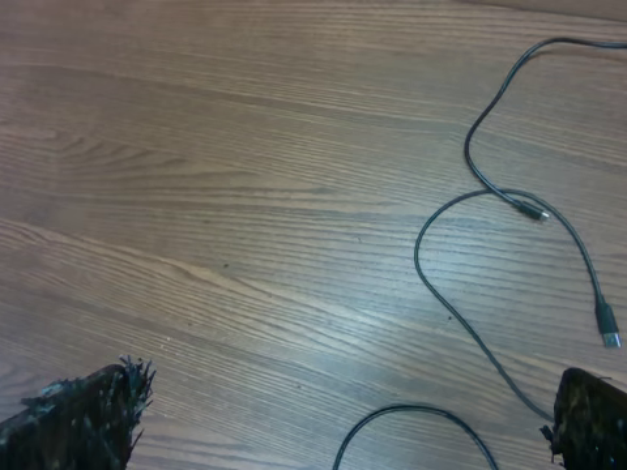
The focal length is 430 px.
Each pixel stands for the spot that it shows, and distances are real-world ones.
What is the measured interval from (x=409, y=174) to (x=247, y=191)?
0.607ft

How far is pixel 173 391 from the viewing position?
47.3cm

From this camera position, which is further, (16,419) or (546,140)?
(546,140)

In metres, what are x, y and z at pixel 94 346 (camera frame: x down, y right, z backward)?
(0.127, -0.247, -0.503)

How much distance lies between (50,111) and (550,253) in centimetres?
63.3

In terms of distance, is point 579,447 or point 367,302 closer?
point 579,447

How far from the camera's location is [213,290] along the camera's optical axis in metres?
0.482

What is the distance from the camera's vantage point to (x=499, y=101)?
1.471ft

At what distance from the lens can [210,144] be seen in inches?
20.40

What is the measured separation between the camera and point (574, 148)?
421 mm

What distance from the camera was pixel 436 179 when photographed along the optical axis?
0.449m

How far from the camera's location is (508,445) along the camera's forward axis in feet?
1.268

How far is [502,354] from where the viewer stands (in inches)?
15.83

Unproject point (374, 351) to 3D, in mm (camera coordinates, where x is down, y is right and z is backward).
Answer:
(120, 63, -431)

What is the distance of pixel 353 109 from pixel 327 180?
90mm

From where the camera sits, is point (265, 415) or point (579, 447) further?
point (265, 415)

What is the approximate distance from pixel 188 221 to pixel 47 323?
205 mm
